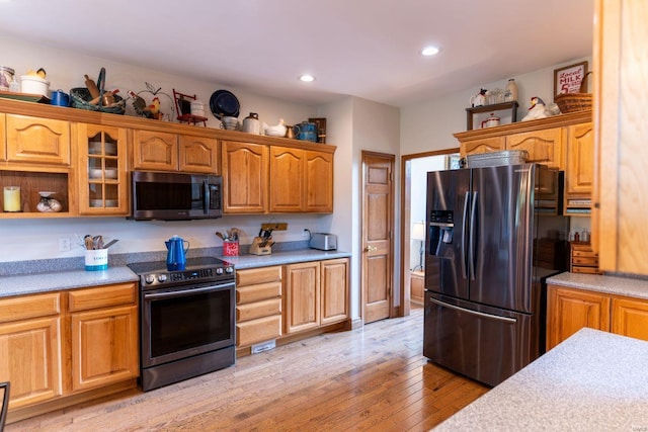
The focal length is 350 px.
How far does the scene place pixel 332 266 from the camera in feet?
12.5

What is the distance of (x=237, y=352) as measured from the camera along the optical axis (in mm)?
3297

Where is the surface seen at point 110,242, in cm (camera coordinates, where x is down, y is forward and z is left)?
(23, 303, 184)

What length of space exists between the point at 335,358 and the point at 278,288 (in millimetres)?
845

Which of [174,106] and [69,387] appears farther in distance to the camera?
[174,106]

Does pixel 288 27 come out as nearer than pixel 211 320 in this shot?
Yes

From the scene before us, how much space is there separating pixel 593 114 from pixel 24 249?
350 cm

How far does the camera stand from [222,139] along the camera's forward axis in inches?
131

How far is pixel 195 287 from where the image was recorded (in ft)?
9.38

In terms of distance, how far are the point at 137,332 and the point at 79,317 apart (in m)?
0.40

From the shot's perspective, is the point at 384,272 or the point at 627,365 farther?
the point at 384,272

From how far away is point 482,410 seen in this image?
3.27 feet

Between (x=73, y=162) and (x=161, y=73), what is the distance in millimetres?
1184

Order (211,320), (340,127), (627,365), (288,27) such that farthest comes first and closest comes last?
1. (340,127)
2. (211,320)
3. (288,27)
4. (627,365)

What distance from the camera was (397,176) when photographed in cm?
442

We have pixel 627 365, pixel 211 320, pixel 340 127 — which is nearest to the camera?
pixel 627 365

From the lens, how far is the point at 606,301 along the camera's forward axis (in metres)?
2.39

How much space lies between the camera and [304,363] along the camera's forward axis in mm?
3195

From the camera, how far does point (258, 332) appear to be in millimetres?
3320

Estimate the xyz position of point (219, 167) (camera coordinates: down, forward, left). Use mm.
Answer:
(-459, 3318, 990)

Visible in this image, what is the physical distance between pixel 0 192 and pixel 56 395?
4.89 ft

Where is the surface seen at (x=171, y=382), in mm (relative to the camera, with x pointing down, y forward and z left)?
(1322, 2781, 1206)

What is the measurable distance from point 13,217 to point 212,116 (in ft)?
6.04
